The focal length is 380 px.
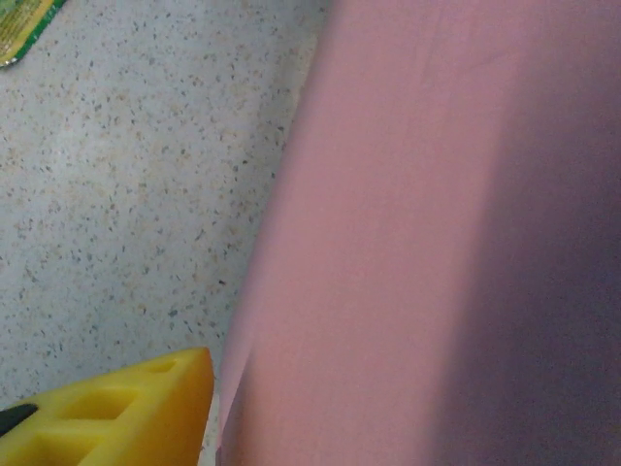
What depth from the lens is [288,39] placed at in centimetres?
19.1

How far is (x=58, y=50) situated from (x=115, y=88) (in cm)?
5.0

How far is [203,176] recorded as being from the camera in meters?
0.191

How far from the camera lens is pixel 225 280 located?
0.594 feet

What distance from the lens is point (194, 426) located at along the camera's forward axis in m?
0.082

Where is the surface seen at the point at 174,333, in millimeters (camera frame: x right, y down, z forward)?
(-66, 49, 183)

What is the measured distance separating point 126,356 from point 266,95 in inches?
5.82

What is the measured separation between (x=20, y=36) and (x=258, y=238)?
0.195 m

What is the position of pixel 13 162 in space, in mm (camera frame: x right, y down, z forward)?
(-173, -41, 218)

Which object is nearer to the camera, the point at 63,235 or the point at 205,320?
the point at 205,320

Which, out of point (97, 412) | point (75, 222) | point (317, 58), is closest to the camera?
point (97, 412)

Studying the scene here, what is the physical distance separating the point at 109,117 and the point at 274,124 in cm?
9.7

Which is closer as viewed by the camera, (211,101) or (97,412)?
(97,412)

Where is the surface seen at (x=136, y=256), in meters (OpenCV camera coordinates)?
(-0.089, 0.012, 0.193)

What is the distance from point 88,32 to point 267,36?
11.2 centimetres

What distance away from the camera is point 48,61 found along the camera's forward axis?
0.222m

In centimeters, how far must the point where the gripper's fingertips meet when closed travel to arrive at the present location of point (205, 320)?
10.2

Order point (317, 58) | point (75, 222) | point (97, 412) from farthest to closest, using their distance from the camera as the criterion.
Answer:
point (75, 222), point (317, 58), point (97, 412)

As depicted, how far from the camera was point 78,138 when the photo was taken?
210 mm

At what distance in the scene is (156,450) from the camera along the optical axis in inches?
2.53

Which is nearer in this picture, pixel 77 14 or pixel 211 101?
pixel 211 101

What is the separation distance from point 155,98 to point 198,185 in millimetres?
57

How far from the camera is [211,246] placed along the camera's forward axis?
185 mm

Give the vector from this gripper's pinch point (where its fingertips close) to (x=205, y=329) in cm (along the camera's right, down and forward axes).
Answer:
(-5.2, 1.2, 8.7)

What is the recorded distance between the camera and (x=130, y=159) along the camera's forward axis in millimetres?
201

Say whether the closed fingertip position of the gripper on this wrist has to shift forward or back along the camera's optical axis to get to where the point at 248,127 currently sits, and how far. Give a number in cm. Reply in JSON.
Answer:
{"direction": "forward", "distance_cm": 9.6}

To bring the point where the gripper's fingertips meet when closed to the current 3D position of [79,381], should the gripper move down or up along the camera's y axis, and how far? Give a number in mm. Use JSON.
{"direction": "down", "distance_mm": 41}
